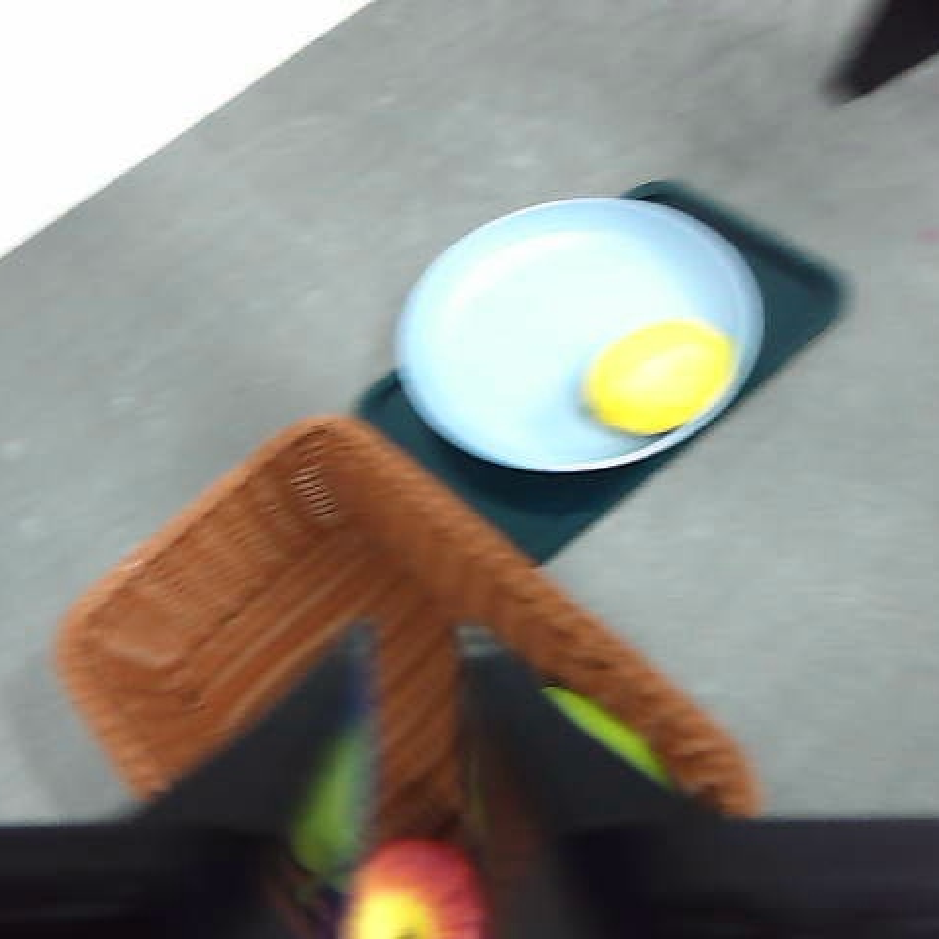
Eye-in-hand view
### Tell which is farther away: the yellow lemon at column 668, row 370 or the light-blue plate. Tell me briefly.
The light-blue plate is the farther one.

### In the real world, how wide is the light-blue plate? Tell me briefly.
Somewhere near 213 mm.

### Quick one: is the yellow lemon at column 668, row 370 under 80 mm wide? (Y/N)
Y

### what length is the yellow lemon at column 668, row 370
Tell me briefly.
80 mm or so.

